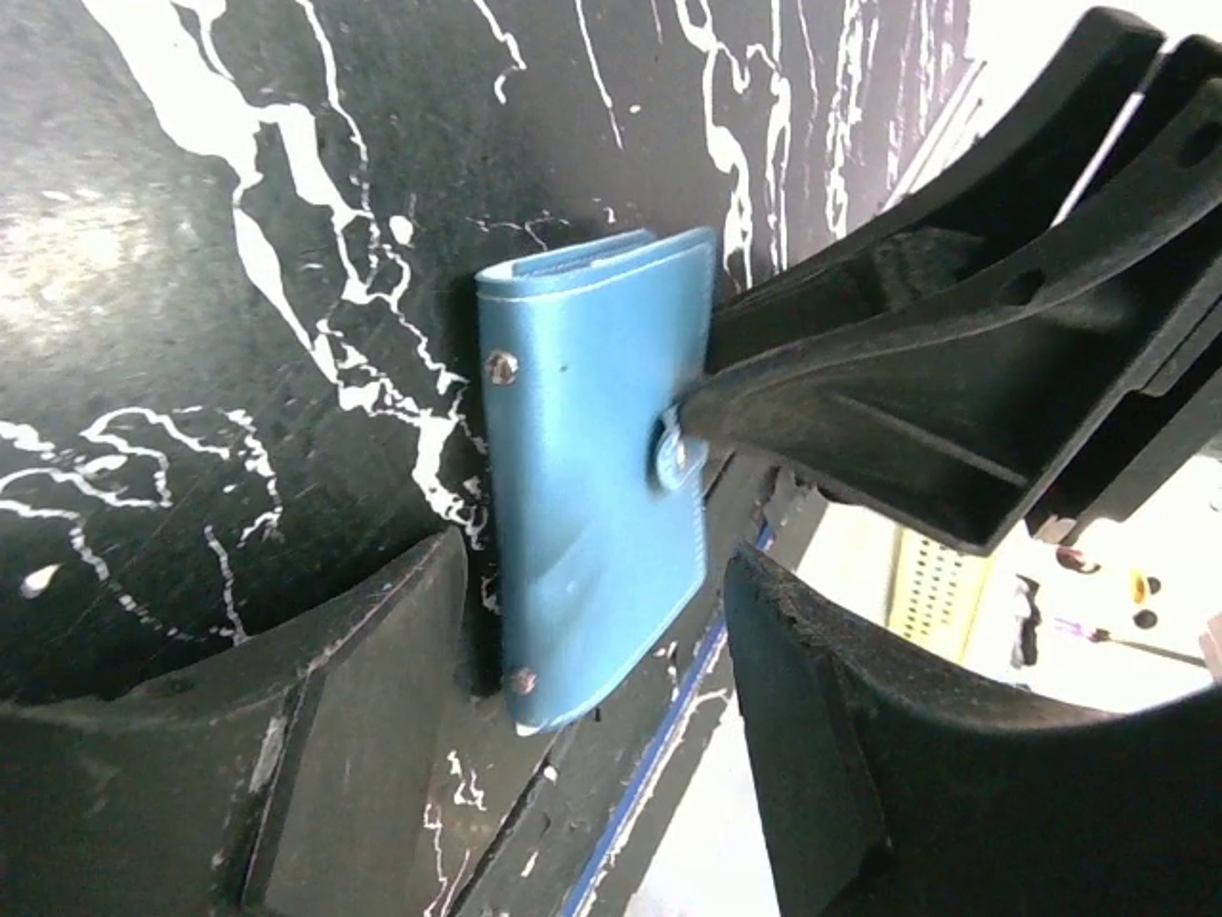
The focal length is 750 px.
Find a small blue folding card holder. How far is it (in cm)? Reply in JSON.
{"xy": [596, 325], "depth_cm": 14.5}
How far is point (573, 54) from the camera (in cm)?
15.1
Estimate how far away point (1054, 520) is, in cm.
17.1
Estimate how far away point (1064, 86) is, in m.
0.159
